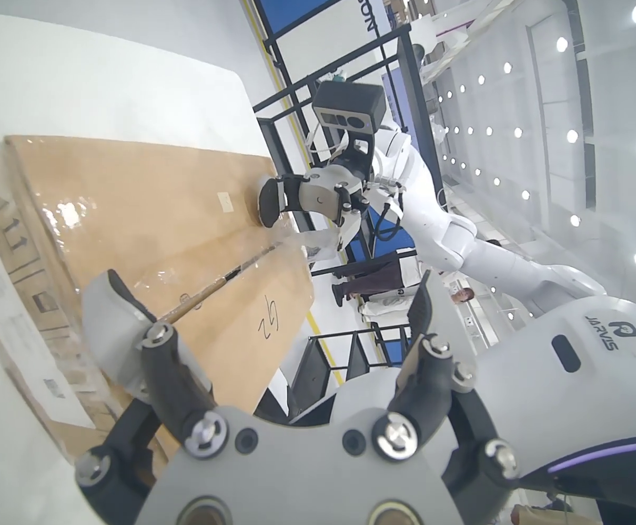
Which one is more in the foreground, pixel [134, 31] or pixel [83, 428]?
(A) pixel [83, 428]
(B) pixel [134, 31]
A
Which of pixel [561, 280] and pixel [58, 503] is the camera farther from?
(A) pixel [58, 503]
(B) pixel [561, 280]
B
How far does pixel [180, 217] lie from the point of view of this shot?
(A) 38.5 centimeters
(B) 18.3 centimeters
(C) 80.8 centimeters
B
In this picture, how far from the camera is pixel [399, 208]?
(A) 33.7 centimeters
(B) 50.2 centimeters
A
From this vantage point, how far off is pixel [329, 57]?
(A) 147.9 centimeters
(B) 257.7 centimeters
B
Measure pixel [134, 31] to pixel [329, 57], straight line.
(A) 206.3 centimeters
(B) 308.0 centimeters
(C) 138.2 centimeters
A
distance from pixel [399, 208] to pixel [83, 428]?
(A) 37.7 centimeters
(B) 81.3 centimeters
A
